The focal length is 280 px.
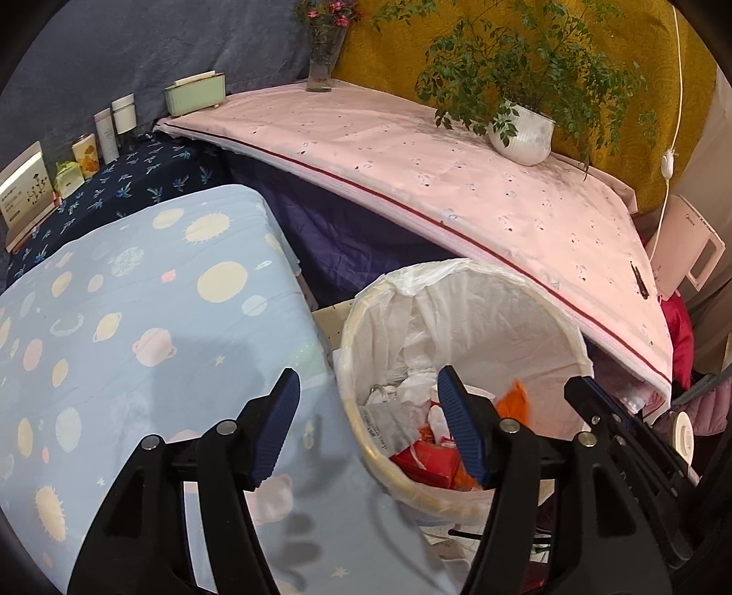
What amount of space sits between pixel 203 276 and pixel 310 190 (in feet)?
1.37

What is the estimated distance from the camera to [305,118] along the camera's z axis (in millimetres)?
546

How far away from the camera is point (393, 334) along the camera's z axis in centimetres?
31.1

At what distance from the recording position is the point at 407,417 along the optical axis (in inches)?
13.66

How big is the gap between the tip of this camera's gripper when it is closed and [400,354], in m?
0.24

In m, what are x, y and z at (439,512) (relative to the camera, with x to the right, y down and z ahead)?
(0.047, 0.137, 0.137)

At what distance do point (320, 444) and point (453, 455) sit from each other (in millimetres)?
213

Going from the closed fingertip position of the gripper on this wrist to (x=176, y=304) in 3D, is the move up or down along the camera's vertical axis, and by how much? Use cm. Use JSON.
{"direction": "up", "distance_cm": 2.8}

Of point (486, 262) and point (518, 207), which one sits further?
point (518, 207)

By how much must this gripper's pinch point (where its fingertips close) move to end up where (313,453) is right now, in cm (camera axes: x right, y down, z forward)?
(-3.7, 7.2, 3.8)

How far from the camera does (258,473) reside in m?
0.06

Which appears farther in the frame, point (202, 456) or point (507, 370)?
point (507, 370)

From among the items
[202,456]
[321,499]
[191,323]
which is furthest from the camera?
[191,323]

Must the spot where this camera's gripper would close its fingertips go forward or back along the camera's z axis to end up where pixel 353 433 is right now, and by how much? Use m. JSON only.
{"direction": "forward", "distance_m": 0.043}

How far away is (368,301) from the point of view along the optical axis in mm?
243

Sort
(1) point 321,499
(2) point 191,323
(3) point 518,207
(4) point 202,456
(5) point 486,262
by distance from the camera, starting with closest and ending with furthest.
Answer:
(4) point 202,456
(1) point 321,499
(2) point 191,323
(5) point 486,262
(3) point 518,207

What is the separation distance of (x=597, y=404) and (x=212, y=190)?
1.689 feet

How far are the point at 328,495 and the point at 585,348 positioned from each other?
27.2 cm

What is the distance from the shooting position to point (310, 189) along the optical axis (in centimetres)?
60.6

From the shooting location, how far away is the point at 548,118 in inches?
18.63

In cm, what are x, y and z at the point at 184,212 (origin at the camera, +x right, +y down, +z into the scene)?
(-25.9, -12.0, 32.6)

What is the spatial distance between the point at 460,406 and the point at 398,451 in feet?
0.87

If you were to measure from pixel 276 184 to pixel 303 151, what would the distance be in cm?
31.0

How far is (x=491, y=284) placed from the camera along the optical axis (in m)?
0.30

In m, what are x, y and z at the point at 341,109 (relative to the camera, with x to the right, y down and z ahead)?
(-0.066, -0.497, 0.624)

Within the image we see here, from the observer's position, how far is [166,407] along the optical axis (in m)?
0.17

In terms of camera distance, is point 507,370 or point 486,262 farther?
point 507,370
